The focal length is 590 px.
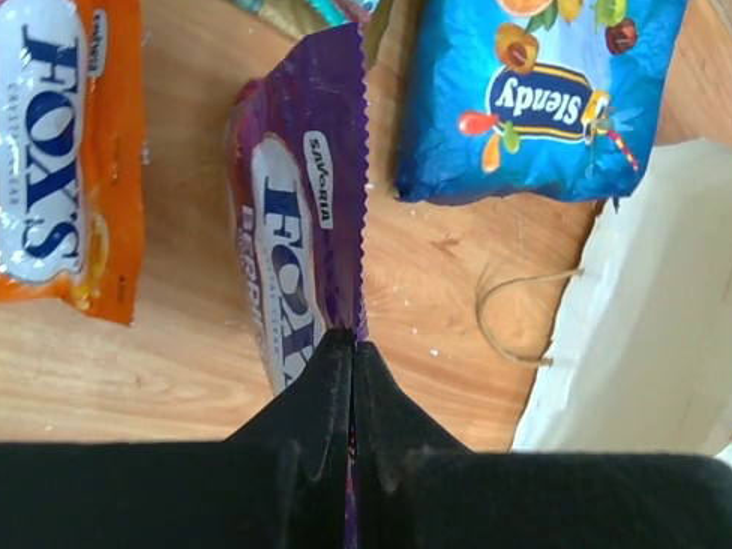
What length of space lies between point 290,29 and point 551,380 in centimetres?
33.6

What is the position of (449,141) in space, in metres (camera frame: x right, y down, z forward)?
(0.042, -0.066, 0.295)

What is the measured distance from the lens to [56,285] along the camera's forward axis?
0.686 ft

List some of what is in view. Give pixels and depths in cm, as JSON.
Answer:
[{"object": "purple snack packet", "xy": [300, 215], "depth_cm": 15.5}, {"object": "blue packet", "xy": [548, 50], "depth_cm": 30.2}, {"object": "orange packet", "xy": [8, 140], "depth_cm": 18.1}]

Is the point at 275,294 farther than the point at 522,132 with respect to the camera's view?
No

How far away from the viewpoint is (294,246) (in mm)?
163

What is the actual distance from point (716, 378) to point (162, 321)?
15.16 inches

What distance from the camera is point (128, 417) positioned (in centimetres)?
26.6

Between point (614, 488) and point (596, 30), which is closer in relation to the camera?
point (614, 488)

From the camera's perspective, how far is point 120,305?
8.77 inches

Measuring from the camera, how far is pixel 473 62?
28.5 centimetres

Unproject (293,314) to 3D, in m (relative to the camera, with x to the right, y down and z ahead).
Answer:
(-0.022, 0.012, 0.174)

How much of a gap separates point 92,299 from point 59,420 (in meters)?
0.064

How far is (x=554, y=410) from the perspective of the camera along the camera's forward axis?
480 mm

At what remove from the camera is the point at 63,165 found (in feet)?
0.644

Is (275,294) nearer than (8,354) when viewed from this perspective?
Yes

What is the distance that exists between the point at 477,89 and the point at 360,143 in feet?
0.622

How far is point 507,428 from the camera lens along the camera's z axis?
45.2 cm
